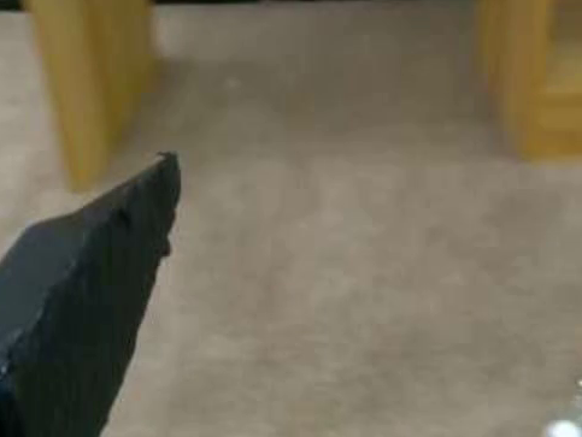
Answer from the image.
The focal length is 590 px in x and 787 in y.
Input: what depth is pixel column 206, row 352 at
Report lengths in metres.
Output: Depth: 0.651 metres.
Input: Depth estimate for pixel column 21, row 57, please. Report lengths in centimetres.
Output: That's 128.6 centimetres.
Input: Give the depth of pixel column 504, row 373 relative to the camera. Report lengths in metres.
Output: Roughly 0.580 metres.
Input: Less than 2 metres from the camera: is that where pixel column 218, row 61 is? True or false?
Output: True
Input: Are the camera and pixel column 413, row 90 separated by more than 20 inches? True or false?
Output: True
